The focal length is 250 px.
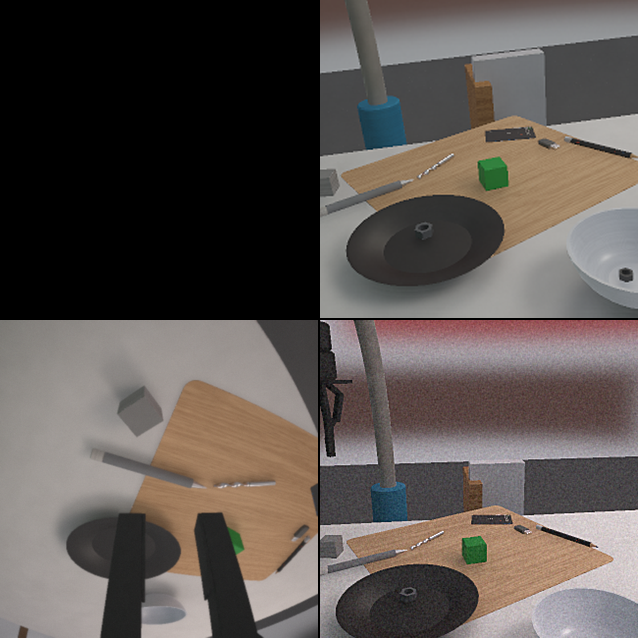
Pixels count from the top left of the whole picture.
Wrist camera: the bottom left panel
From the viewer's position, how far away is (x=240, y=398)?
23.3cm

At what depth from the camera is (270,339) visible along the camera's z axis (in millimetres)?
890

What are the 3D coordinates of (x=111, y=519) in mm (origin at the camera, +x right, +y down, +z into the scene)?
(-61, 52, 310)

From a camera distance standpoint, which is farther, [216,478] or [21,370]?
[216,478]

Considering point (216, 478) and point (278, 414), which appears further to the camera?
point (216, 478)

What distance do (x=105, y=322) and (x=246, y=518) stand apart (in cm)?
31.5

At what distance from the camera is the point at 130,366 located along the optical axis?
210 mm

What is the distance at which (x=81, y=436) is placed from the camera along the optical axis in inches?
10.00

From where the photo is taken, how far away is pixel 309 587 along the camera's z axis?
0.583m

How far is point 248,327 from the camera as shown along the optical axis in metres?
0.188

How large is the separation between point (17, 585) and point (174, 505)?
0.460 m

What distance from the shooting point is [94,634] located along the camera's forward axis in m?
0.754

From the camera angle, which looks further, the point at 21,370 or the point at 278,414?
the point at 278,414

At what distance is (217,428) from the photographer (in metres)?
0.255

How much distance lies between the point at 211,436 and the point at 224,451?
1.02 inches

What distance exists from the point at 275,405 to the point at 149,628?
73.8 centimetres

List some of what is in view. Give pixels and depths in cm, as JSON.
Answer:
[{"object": "block", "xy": [139, 411], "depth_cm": 20.9}, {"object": "pencil", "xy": [293, 553], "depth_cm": 42.5}, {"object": "plate", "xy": [99, 544], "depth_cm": 37.0}, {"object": "USB stick", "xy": [299, 532], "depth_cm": 37.7}, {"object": "bowl", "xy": [162, 612], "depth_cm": 54.1}, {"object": "marker", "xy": [144, 468], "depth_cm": 27.1}]

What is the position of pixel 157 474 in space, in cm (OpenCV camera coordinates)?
(-0.1, -0.4, 27.6)
